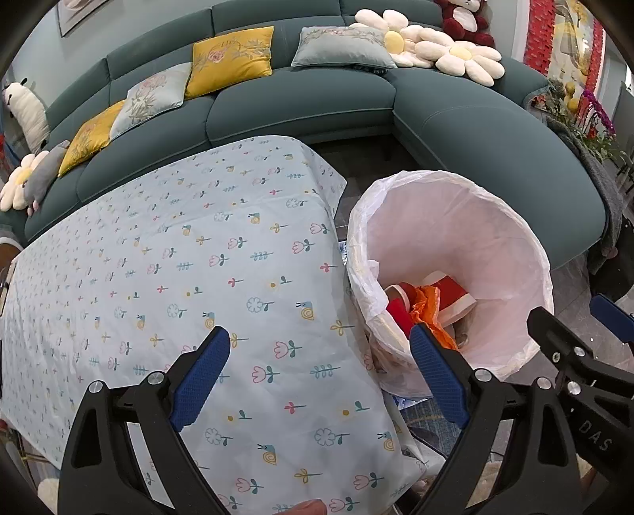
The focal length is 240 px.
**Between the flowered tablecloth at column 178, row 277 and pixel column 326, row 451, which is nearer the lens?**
pixel column 326, row 451

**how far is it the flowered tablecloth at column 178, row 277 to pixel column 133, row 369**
12.3 centimetres

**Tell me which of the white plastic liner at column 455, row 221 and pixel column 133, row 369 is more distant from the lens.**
the white plastic liner at column 455, row 221

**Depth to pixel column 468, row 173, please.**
48.3 centimetres

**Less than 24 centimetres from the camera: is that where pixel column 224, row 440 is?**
yes

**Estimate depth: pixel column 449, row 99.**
59.6 centimetres

